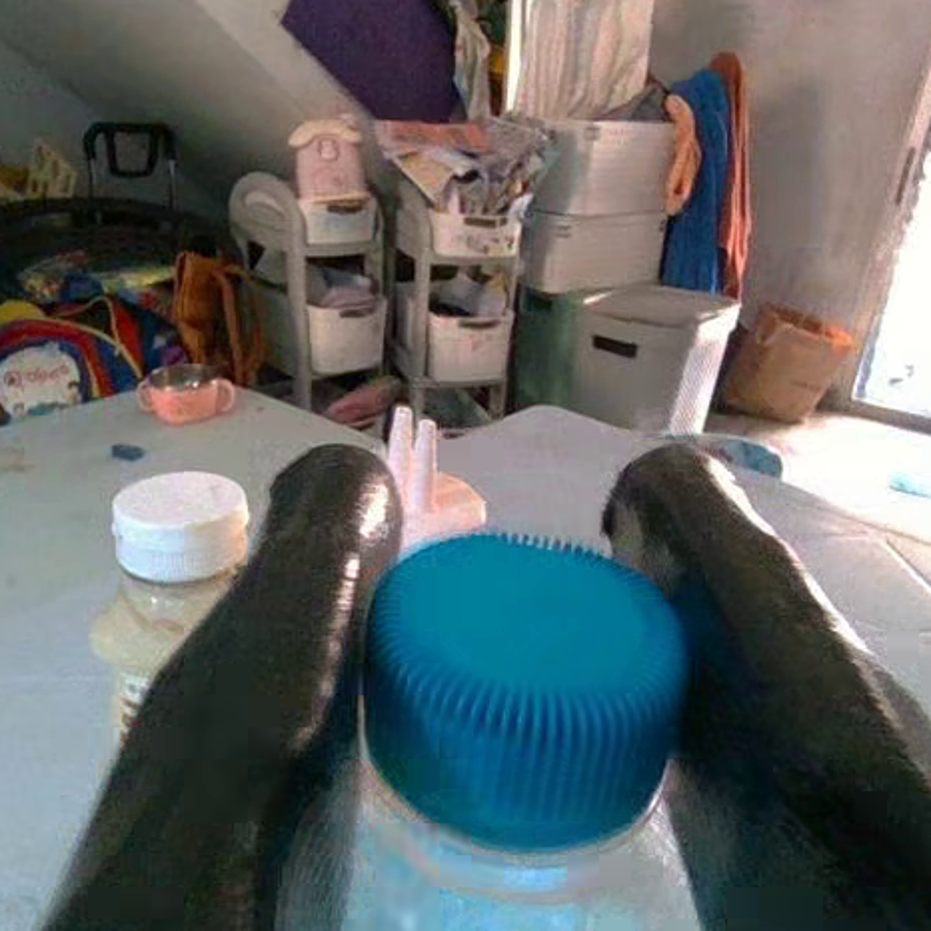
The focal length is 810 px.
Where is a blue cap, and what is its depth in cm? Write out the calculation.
Position in the image: (524, 684)
Opposite edges: (365, 668), (677, 720)
Span in pixels = sqrt((677 - 365)**2 + (720 - 668)**2) = 316 px
Real span ~ 2.8 cm
Depth = focal length * real span / span in pixels = 810 * 2.8 / 316 = 7.2 cm
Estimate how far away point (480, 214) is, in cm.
154.8
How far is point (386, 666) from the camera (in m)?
0.07
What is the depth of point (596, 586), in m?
0.08
